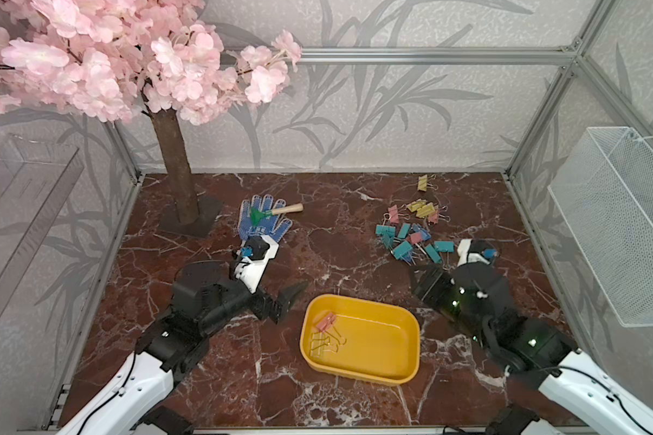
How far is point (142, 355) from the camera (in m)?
0.54
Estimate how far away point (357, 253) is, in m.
1.05
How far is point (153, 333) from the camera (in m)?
0.57
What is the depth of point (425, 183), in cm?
118.9
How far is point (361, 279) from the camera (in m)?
1.00
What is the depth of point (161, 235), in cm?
108.3
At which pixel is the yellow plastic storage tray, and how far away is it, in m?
(385, 339), 0.898 m
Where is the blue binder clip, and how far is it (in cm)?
(416, 228), 105.7 cm
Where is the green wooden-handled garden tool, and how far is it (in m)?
(257, 215), 1.116 m
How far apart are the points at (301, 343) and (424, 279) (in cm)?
29.9
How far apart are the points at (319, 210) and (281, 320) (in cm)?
50.6
